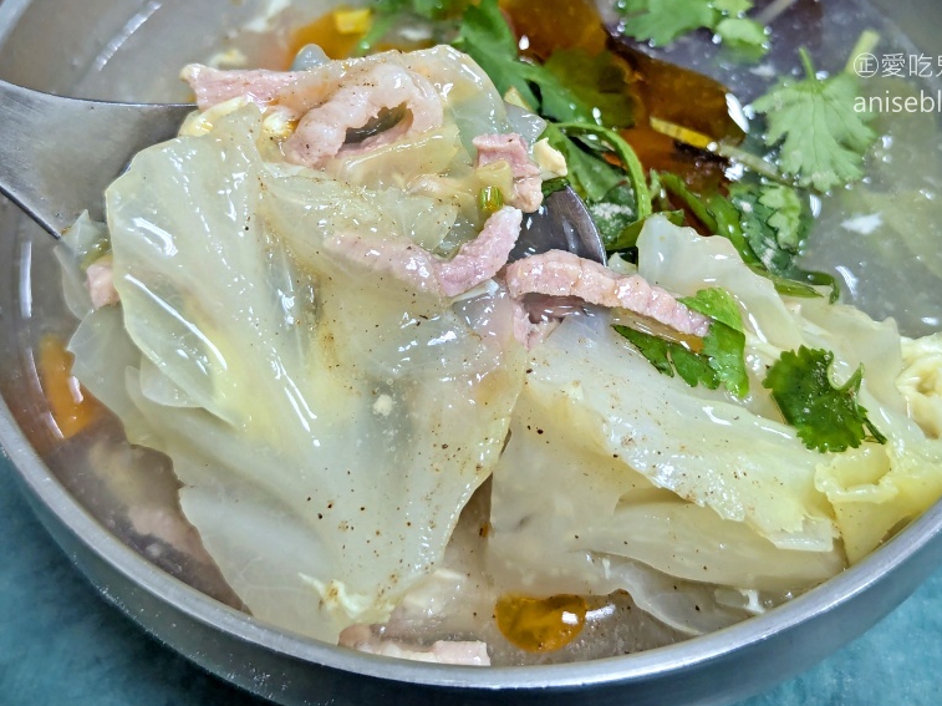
Question: What's the overall length of the brown meat slice near (600,289)?
Answer: roughly 1.2 inches

Question: What's the distance from my viewpoint to the shredded pork near (326,102)?
Answer: roughly 8.7 inches

